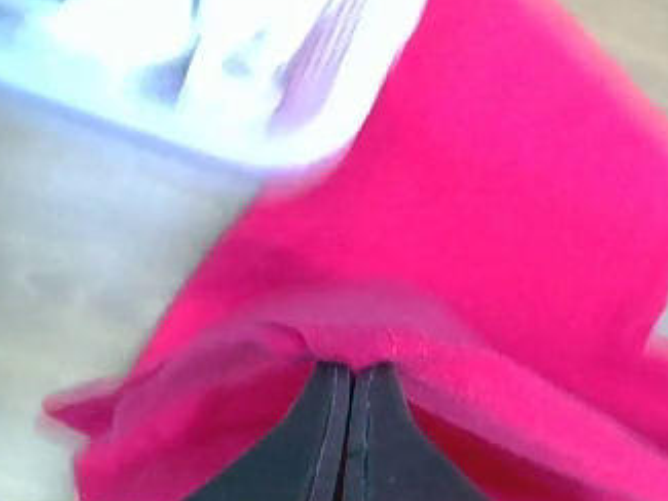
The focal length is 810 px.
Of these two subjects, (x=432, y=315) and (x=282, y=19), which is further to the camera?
(x=432, y=315)

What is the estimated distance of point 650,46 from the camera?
411 mm

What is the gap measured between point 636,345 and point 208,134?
10.12 inches

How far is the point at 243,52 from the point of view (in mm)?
321

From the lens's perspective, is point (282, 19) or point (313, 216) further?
point (313, 216)

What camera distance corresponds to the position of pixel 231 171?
0.285 metres

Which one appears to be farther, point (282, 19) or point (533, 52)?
point (533, 52)

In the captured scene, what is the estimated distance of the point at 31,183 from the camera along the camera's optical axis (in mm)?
373

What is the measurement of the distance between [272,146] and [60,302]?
15.3 centimetres

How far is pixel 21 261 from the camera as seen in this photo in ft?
1.224

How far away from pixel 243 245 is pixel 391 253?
71mm

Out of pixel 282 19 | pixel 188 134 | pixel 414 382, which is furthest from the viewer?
pixel 282 19

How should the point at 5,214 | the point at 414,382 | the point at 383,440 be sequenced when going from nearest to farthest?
1. the point at 383,440
2. the point at 414,382
3. the point at 5,214

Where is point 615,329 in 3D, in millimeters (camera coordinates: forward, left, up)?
(408, -146, -41)

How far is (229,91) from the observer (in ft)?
1.055

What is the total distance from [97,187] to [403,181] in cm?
14.3

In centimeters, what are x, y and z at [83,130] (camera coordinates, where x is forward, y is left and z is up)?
(37.6, 11.3, 5.4)

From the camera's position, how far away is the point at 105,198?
37.8 cm

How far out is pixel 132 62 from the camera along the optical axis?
0.330 meters

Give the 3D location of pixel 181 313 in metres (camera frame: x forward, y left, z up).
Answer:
(0.378, 0.070, -0.029)

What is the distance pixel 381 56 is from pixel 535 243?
15.8 centimetres

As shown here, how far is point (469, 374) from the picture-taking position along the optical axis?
6.07 inches

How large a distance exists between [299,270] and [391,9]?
141mm
